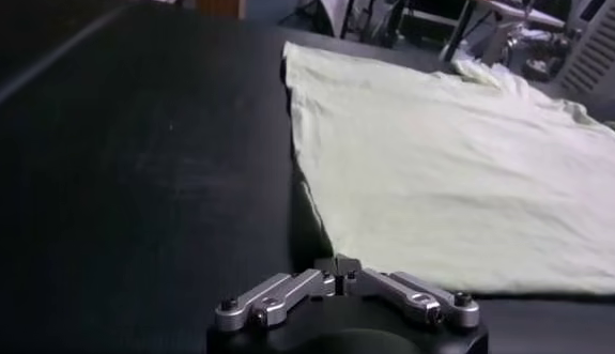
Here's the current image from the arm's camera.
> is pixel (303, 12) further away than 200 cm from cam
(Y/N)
Y.
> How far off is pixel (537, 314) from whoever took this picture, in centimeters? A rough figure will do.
25 cm.
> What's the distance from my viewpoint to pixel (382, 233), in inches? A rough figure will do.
11 in.
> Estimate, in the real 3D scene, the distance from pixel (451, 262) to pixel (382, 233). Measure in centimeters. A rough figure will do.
6 cm.
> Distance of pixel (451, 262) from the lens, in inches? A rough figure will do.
11 in.
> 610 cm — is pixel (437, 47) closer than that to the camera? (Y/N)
Y.
